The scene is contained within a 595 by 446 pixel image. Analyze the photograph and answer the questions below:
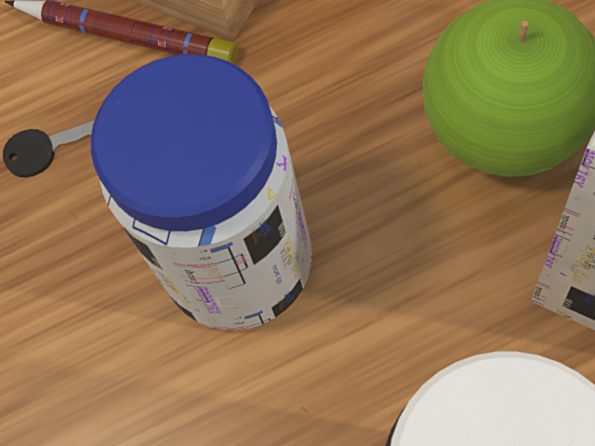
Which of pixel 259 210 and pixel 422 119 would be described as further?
pixel 422 119

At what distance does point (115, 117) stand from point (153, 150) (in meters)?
0.018

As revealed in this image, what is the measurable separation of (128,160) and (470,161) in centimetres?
14.4

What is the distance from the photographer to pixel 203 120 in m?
0.295

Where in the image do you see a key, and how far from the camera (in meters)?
(39, 149), 0.427 meters

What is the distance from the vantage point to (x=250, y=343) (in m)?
0.384

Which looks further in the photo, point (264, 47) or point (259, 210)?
point (264, 47)

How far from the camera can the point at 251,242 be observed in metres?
0.312

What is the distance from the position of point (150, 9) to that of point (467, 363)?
28.8cm

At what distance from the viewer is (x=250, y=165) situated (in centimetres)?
28.7

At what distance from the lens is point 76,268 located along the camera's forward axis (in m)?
0.405

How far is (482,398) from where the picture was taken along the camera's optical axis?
0.222 m

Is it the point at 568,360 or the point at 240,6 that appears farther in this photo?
the point at 240,6

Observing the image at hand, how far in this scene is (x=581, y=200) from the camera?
0.287 metres

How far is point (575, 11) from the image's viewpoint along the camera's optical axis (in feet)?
1.411

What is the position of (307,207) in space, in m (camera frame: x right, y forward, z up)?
(0.004, 0.405, 0.006)

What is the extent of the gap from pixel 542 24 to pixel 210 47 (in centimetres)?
15.0

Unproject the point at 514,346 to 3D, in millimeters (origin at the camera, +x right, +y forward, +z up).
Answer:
(84, 372, -48)
